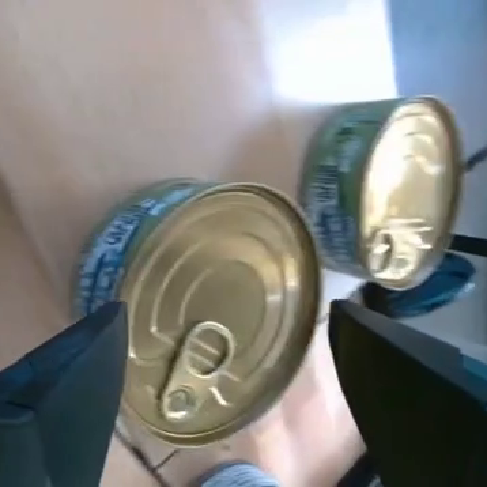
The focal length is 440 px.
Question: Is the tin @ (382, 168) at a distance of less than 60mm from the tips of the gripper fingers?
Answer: No.

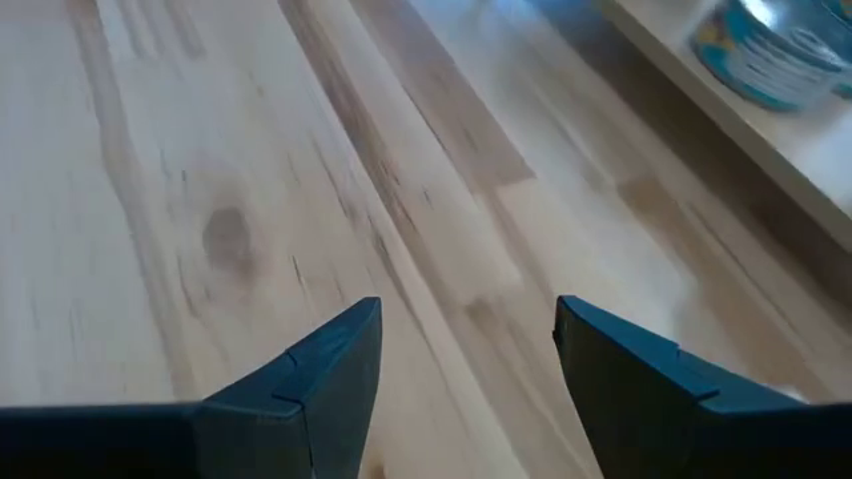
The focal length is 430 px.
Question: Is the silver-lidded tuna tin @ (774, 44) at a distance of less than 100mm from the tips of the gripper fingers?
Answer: No.

